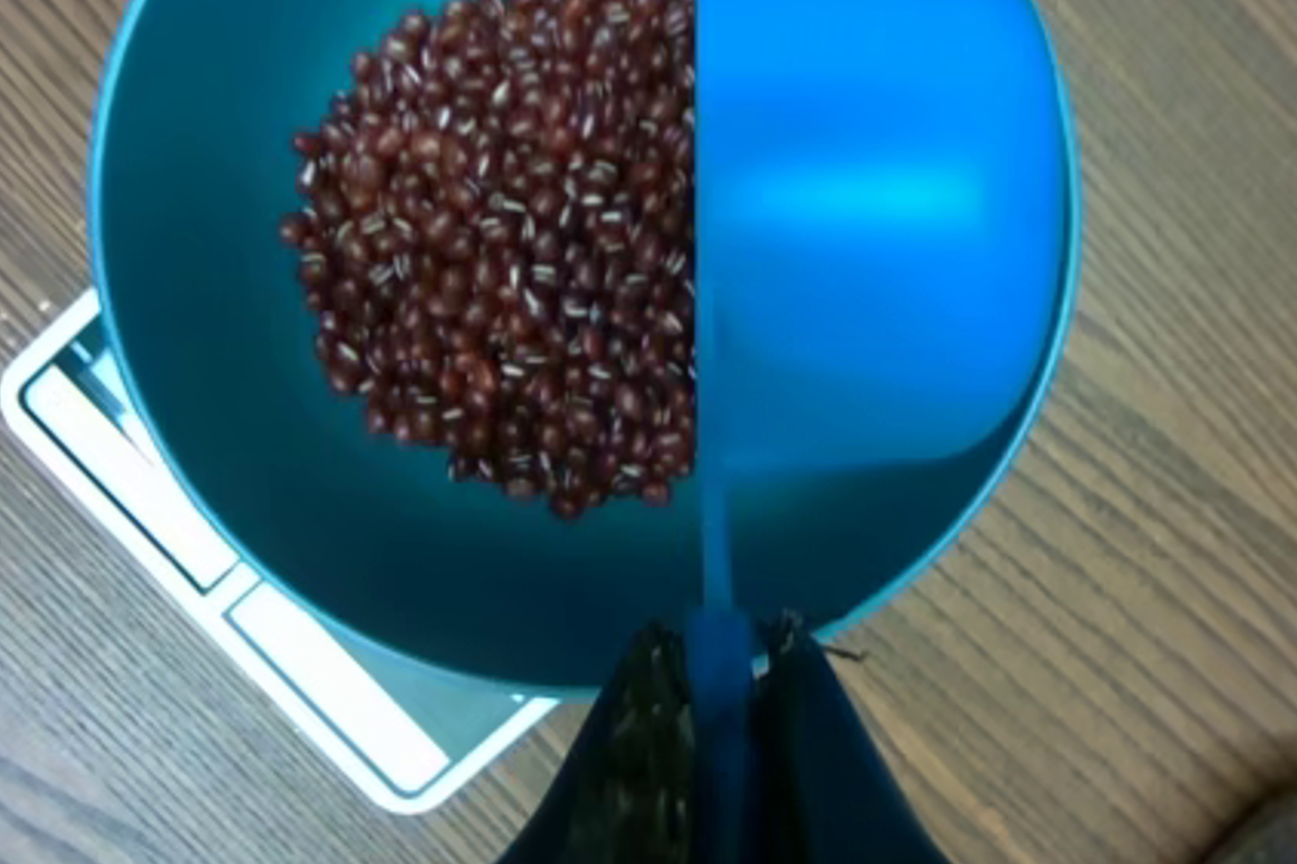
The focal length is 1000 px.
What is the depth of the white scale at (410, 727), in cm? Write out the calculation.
Real span ≈ 15.2 cm
Opposite edges: (20, 358), (482, 768)
Apparent span = √((482 - 20)² + (768 - 358)²) = 618 px
Distance from the camera = focal length · real span / apparent span = 1000 · 15.2 / 618 = 24.6 cm
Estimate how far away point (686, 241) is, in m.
0.214
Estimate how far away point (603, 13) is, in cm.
21.8
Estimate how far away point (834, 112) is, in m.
0.152
